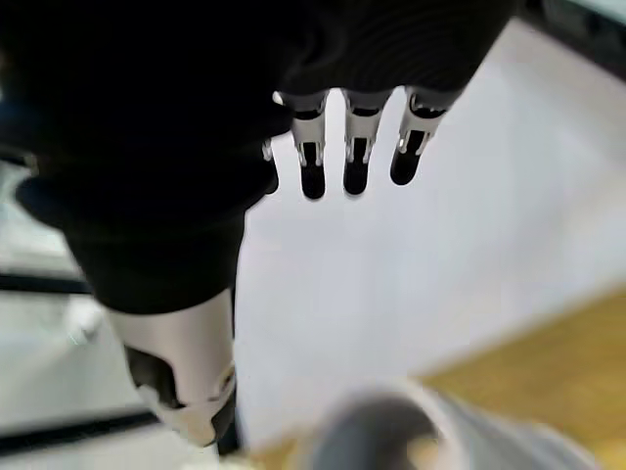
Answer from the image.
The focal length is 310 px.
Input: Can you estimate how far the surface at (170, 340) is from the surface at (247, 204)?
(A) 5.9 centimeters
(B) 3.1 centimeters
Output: (B) 3.1 centimeters
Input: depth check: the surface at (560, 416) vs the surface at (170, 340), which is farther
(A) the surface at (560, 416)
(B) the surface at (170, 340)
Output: (A) the surface at (560, 416)
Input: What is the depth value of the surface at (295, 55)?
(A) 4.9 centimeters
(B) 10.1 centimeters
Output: (A) 4.9 centimeters
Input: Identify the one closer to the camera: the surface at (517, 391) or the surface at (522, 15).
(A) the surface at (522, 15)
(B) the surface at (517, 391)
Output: (B) the surface at (517, 391)
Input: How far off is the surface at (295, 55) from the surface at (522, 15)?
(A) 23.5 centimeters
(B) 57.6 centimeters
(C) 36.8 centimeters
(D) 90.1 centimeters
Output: (C) 36.8 centimeters
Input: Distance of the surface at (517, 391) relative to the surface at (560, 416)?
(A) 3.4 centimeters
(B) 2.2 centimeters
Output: (B) 2.2 centimeters
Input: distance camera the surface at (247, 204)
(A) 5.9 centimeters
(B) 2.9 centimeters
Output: (A) 5.9 centimeters
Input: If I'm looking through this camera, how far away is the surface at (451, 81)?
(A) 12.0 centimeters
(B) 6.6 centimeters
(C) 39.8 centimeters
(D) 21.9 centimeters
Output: (B) 6.6 centimeters
